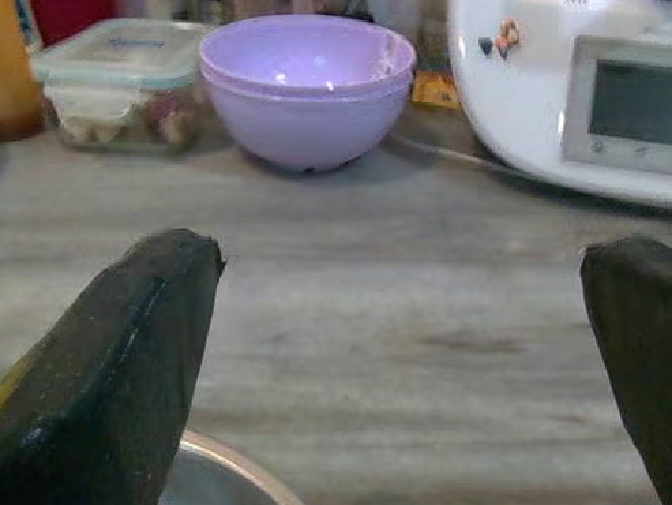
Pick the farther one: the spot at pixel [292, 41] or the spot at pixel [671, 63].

the spot at pixel [292, 41]

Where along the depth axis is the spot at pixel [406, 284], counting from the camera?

29 cm

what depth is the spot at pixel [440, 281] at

30 cm

